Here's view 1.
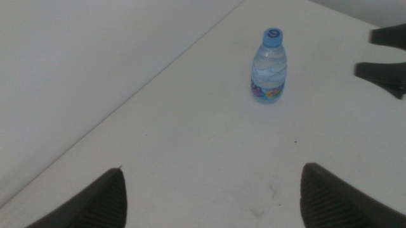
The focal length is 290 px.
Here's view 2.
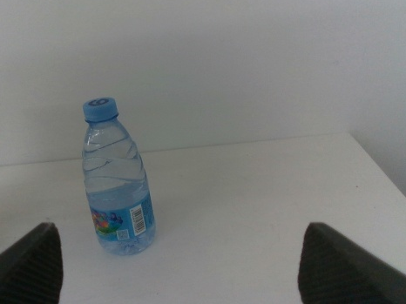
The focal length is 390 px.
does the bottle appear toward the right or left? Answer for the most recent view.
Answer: left
